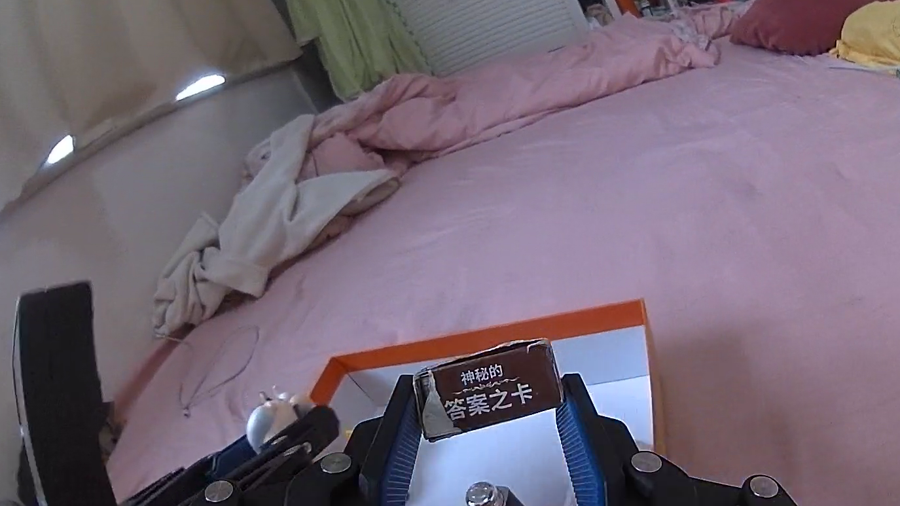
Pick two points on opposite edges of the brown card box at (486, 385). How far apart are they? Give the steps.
Actual size ≈ 2.1 cm
Edge pixels: (477, 353), (497, 424)
Apparent size = √((497 - 477)² + (424 - 353)²) = 74 px
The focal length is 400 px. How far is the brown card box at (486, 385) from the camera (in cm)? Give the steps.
Distance from the camera = focal length × actual size / apparent size = 400 × 2.1 / 74 = 11.4 cm
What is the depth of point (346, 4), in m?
1.127
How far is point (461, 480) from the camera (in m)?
0.239
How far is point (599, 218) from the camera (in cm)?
42.1
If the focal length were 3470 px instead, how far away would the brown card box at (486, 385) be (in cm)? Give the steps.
Distance from the camera = focal length × actual size / apparent size = 3470 × 2.1 / 74 = 98.5 cm
